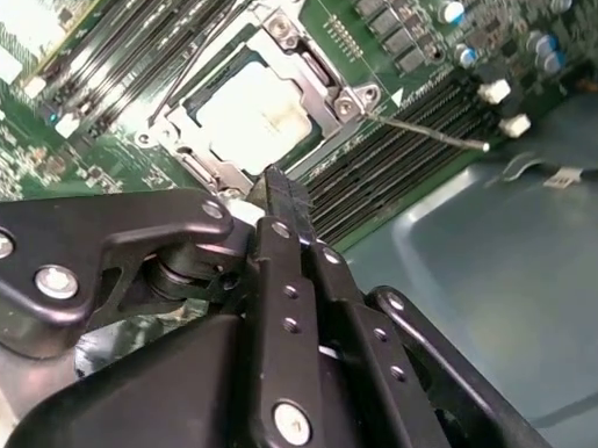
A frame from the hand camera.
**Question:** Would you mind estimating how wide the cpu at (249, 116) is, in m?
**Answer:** 0.047 m

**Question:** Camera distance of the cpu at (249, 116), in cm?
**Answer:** 21.0 cm

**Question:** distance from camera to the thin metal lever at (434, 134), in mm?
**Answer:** 217 mm

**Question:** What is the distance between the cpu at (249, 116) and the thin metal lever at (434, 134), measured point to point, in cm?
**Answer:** 8.8 cm

